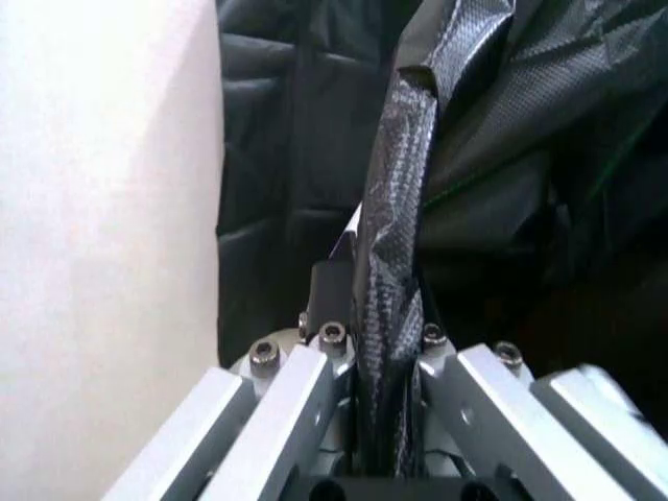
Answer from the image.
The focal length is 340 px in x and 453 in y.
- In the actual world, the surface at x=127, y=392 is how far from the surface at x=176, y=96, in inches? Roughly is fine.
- About 10 in
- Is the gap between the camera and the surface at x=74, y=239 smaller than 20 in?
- Yes
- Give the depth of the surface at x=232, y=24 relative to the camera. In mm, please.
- About 250 mm
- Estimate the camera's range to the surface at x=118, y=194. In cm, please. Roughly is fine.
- About 30 cm
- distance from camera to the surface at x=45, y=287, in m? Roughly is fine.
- About 0.30 m
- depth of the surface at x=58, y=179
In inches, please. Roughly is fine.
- About 11 in
